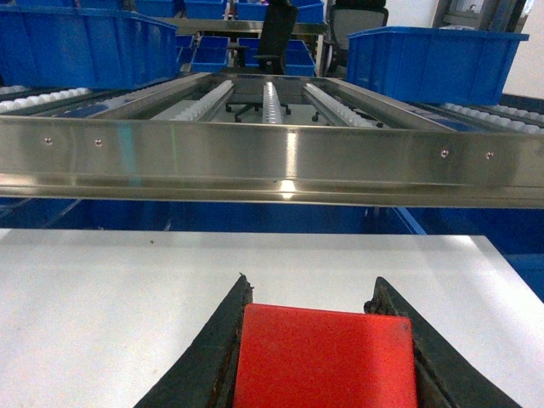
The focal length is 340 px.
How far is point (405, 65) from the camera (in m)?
0.84
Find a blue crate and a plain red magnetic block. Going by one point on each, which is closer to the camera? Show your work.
Blue crate: at (429, 65), depth ≈ 84.7 cm
Plain red magnetic block: at (304, 357), depth ≈ 6.6 cm
Compare the depths: 6.6 < 84.7
Closer: plain red magnetic block
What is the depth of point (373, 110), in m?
0.73
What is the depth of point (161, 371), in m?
0.33
